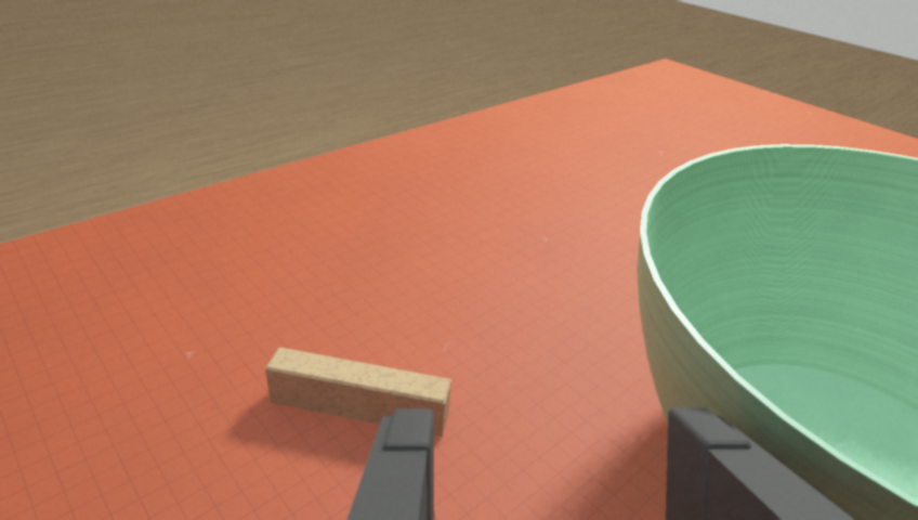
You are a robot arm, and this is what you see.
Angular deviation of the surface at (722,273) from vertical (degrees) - 25 deg
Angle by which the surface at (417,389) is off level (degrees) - 1 deg
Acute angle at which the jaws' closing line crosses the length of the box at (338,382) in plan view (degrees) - 11 deg
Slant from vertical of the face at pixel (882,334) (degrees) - 29 deg
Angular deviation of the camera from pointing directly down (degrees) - 55 deg
